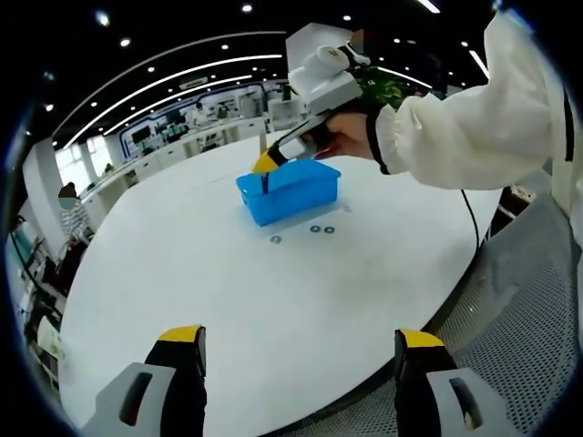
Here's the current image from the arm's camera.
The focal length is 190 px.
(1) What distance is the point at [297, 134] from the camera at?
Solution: 20.1 centimeters
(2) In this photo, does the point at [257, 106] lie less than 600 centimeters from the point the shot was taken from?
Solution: Yep
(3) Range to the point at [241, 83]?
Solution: 407.2 centimeters
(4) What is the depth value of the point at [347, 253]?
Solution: 24.7 centimeters
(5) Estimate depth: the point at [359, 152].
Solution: 24.0 centimeters
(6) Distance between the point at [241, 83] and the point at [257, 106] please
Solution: 281.3 centimeters
